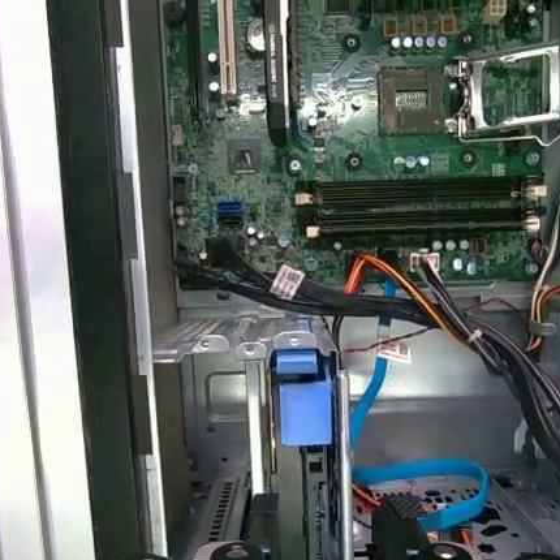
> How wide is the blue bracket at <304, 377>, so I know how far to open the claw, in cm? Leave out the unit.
2.2
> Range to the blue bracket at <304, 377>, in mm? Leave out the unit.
216
